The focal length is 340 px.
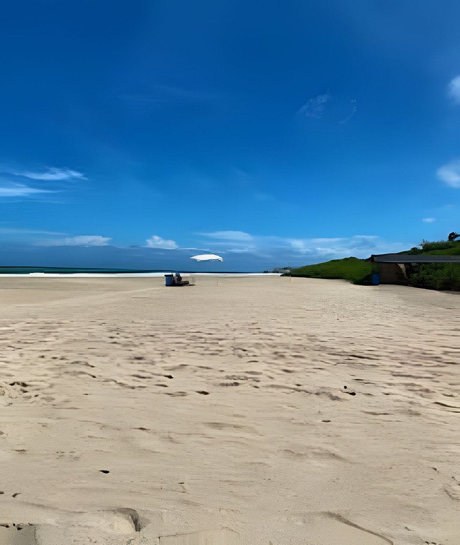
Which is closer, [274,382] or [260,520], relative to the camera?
[260,520]

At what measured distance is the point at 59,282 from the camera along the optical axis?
2938cm

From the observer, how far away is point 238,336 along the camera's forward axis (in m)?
6.86

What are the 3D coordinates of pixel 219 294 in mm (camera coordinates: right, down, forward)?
(-530, 1106, 16969)

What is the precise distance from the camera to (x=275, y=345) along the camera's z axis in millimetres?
6098

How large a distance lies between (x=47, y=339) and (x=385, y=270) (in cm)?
2302

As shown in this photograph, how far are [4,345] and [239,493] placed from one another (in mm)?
5697

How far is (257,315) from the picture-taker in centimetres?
969

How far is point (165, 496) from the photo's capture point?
2180mm

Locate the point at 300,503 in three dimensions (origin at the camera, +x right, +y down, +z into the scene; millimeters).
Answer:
(440, 1444, 2098)

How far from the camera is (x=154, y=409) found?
11.5ft

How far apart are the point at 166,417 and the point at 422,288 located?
2151 centimetres

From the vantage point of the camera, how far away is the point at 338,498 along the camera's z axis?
2148 mm

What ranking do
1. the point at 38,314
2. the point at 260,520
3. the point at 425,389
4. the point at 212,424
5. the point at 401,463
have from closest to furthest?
the point at 260,520, the point at 401,463, the point at 212,424, the point at 425,389, the point at 38,314

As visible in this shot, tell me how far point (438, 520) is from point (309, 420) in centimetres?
140

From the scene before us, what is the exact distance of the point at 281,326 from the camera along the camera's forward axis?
7.98 metres

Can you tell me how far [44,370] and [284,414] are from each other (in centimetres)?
340

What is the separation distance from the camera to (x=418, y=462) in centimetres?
255

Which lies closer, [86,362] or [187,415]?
[187,415]

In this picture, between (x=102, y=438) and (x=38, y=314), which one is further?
(x=38, y=314)

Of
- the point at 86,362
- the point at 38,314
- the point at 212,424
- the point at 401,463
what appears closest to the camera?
the point at 401,463

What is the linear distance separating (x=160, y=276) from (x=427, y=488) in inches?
1727

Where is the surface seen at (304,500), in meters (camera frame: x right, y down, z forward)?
(0.47, 1.44, 2.12)
